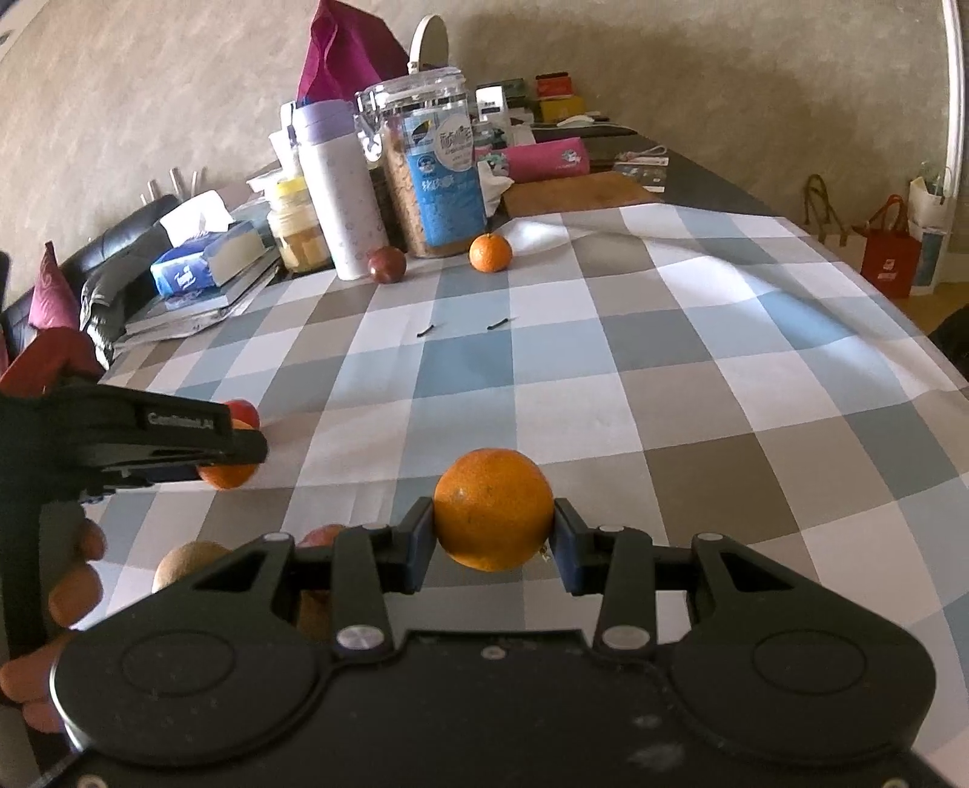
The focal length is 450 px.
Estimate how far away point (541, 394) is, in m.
0.268
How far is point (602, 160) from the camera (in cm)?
69.2
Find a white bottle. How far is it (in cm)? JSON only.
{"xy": [340, 200], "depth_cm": 40.3}
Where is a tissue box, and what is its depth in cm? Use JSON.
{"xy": [200, 260], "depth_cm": 47.4}
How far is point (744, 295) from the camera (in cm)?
31.0
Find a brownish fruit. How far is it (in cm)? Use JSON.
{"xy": [186, 560], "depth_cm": 15.5}
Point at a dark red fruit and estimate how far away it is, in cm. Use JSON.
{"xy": [386, 263], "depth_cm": 40.9}
